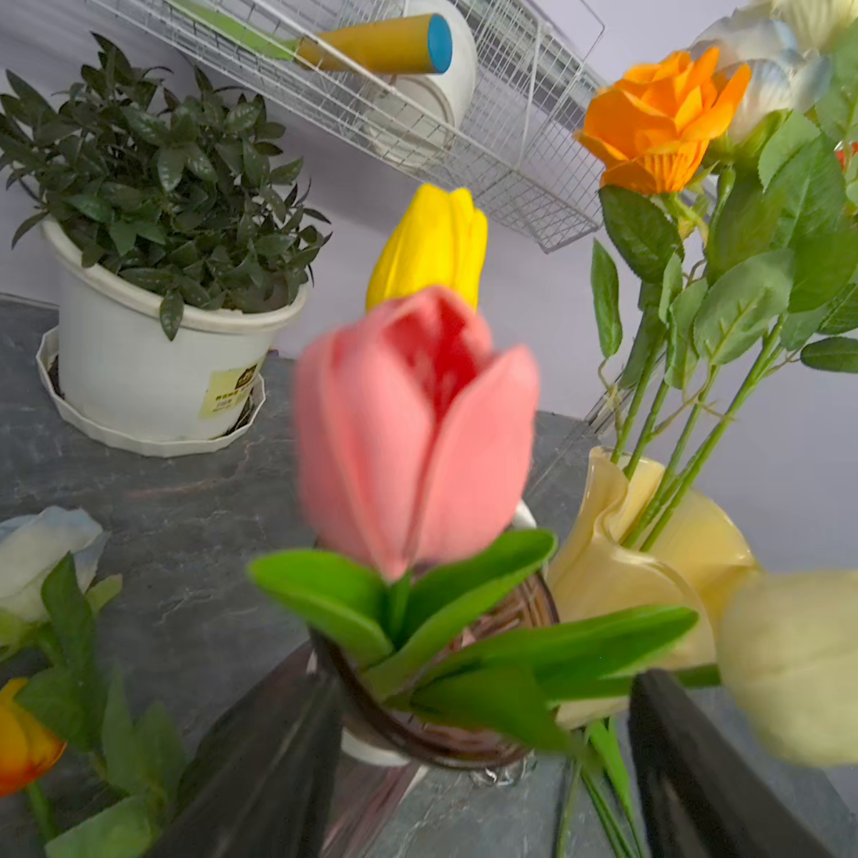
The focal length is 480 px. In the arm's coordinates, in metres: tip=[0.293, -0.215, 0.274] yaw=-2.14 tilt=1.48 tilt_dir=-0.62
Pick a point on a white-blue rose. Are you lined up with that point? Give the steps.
White-blue rose: pixel (0, 571)
Going straight down, the gripper lands: below the picture
Gap right in the picture ≈ -0.150 m
Gap up in the picture ≈ 0.105 m
Picture right, in the arm's axes = (cos(yaw), sin(yaw)) = (cos(-2.14), sin(-2.14)) = (-0.539, -0.842)
Picture up, in the arm's axes = (-sin(yaw), cos(yaw)) = (0.842, -0.539)
Move = gap right × picture right + gap up × picture up = -0.150 × (-0.539, -0.842) + 0.105 × (0.842, -0.539) = (0.169, 0.070) m
Goal = tip + move = (0.293, -0.215) + (0.169, 0.070) = (0.462, -0.145) m
Distance to move = √(0.169² + 0.070²) = 0.183 m
Lined up (within 0.02 m)? 0.183 ≥ 0.02, so no
